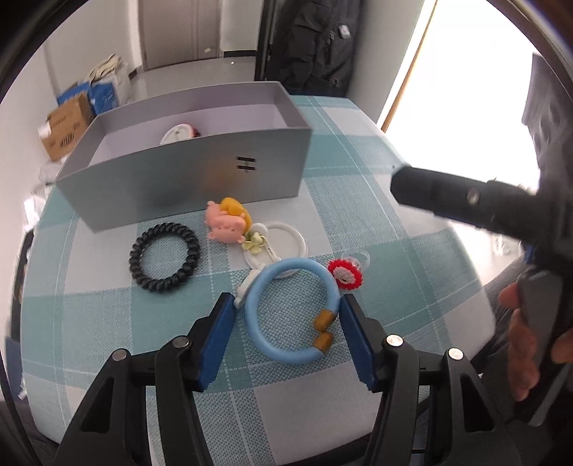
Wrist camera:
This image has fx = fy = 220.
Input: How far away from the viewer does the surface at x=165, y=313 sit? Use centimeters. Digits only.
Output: 11.5
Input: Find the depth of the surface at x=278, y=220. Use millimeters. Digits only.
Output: 159
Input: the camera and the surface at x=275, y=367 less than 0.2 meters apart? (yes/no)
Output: yes
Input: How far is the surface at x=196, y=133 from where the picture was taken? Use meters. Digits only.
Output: 0.164
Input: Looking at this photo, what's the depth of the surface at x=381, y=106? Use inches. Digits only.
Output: 13.7
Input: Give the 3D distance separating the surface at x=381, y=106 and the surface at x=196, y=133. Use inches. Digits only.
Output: 14.6
